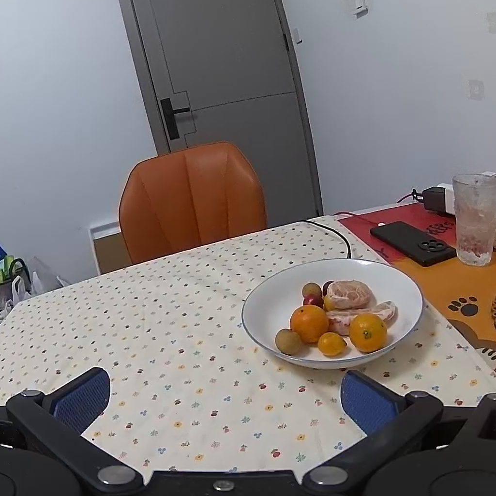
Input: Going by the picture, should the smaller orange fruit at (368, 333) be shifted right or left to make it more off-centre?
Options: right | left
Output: right
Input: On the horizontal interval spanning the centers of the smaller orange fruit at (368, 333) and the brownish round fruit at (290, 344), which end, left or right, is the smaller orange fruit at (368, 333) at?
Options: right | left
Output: right
